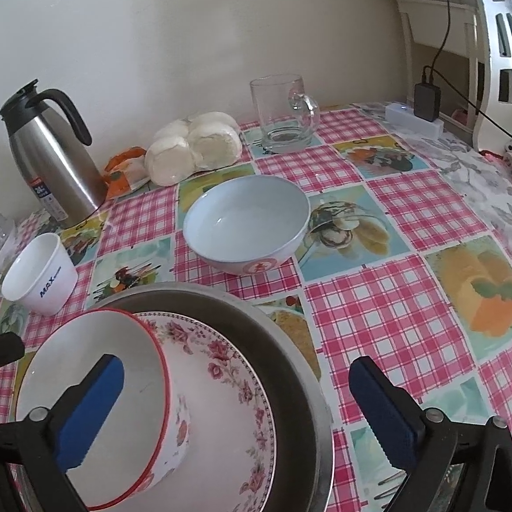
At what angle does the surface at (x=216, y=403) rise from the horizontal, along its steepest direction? 7°
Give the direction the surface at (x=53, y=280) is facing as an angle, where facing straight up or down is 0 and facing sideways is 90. 78°
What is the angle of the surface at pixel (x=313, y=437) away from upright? 77°
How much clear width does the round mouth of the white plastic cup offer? 4.2 inches
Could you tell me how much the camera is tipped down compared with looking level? 48°
